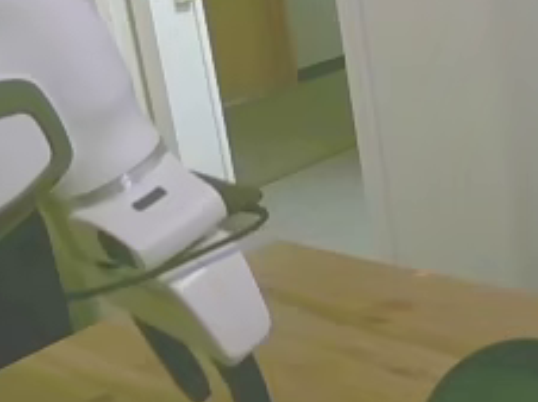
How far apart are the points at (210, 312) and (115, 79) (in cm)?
15.0
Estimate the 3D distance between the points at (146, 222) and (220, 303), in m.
0.065
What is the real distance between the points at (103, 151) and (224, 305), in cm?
11.8
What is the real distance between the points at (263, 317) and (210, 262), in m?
0.050
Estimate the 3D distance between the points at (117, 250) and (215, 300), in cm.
6.6
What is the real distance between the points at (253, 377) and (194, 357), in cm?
9.8
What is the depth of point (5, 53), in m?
0.517
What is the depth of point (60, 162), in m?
0.523
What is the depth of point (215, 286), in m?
0.559
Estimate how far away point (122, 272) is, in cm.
64.0
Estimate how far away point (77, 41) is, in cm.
54.2
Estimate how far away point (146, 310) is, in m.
0.646
